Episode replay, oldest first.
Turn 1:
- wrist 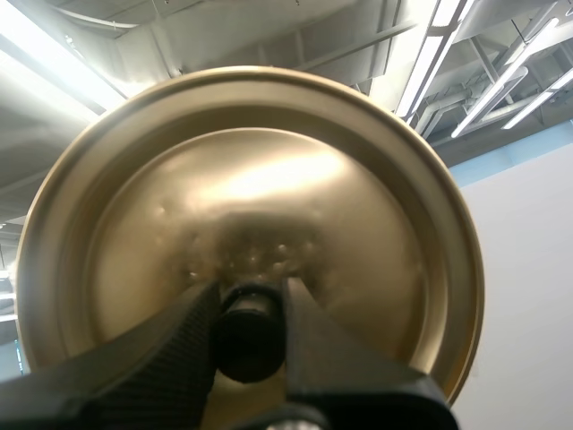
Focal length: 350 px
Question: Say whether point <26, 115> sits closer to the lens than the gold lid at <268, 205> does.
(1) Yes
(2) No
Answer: 2

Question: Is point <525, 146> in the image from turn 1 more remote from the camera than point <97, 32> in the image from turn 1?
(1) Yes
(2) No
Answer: 1

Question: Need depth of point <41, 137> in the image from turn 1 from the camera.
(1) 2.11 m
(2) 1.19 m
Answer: 1

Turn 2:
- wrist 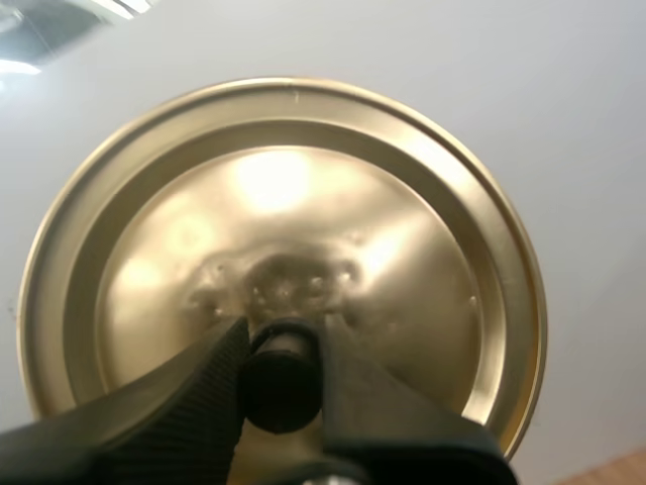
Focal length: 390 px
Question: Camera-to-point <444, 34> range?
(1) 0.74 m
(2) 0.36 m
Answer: 2

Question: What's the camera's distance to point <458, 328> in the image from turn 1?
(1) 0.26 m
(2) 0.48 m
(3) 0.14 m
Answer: 3

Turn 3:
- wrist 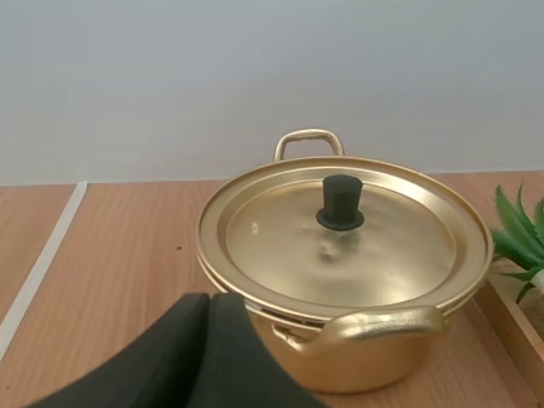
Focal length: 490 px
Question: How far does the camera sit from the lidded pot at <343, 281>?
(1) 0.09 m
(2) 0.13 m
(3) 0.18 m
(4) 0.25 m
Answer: 4

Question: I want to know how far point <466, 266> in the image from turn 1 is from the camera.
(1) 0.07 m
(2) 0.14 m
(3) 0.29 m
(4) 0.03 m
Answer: 2

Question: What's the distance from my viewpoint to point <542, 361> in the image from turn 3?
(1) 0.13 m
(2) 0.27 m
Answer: 2

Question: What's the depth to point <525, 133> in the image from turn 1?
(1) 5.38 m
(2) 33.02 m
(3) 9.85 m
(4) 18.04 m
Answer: 1

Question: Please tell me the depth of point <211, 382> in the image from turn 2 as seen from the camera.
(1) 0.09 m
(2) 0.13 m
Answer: 1

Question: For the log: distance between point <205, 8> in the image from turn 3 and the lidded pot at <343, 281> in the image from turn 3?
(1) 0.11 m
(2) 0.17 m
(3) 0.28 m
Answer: 3

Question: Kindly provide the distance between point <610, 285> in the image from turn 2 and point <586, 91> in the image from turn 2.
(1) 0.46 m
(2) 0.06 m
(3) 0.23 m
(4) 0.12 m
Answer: 3

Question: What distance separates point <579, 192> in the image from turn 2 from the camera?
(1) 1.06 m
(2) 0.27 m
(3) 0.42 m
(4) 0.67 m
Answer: 3

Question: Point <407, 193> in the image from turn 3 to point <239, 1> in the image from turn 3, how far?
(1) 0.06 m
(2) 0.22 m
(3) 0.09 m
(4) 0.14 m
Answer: 2

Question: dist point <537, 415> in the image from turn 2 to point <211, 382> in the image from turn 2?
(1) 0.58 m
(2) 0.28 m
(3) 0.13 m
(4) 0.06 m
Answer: 1

